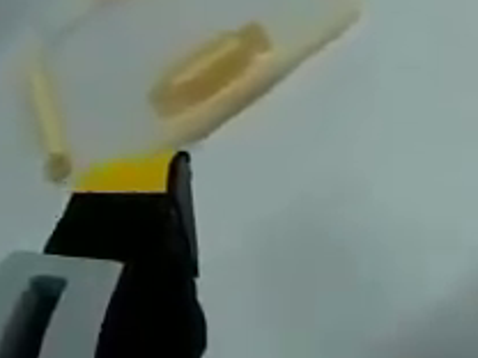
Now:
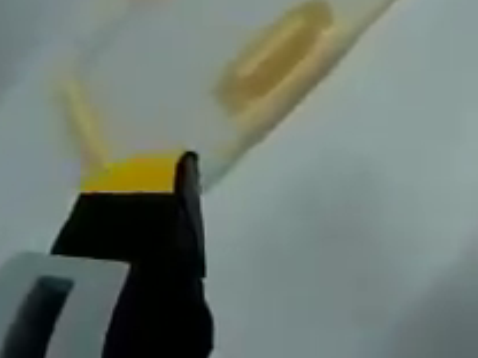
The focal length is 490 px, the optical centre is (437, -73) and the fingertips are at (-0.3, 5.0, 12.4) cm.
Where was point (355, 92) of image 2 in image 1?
[289, 114]
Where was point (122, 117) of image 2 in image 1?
[74, 106]
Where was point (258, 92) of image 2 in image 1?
[192, 102]
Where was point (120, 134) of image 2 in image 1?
[72, 121]
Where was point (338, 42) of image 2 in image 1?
[275, 67]
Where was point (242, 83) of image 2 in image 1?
[175, 91]
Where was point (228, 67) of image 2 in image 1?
[165, 75]
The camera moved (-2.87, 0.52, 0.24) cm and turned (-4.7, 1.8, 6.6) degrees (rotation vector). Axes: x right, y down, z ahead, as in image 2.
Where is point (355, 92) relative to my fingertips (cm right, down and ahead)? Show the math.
Same point in image 1: (289, 114)
Lens distortion: too large to triangulate
Depth by eye ≈ 19.1 cm
Right of the camera ≈ -3.4 cm
Down from the camera ≈ 6.8 cm
Offset = (right, down, depth) - fingertips = (-3.4, 6.8, 19.1) - (-0.3, 5.0, 12.4) = (-3.1, 1.8, 6.7) cm
Between the fingers? no
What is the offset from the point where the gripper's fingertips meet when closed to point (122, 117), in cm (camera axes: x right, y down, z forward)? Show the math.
Same point in image 1: (74, 106)
Lens distortion: too large to triangulate
Depth by eye ≈ 18.3 cm
Right of the camera ≈ -14.9 cm
Down from the camera ≈ 9.0 cm
Offset = (right, down, depth) - fingertips = (-14.9, 9.0, 18.3) - (-0.3, 5.0, 12.4) = (-14.6, 4.0, 5.9) cm
Between the fingers? no
